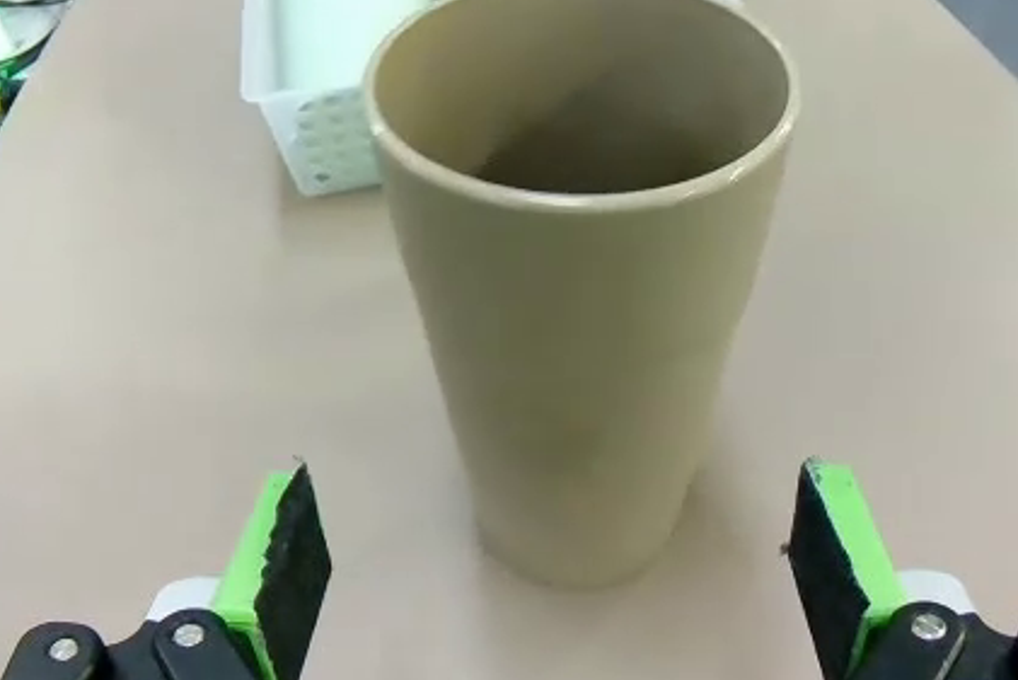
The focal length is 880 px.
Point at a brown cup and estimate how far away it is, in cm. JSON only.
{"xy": [581, 131], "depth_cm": 21.8}
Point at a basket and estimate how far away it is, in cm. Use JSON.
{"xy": [317, 124], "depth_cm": 34.5}
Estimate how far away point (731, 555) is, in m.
0.257
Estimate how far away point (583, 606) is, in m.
0.246
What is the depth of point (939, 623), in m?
0.096
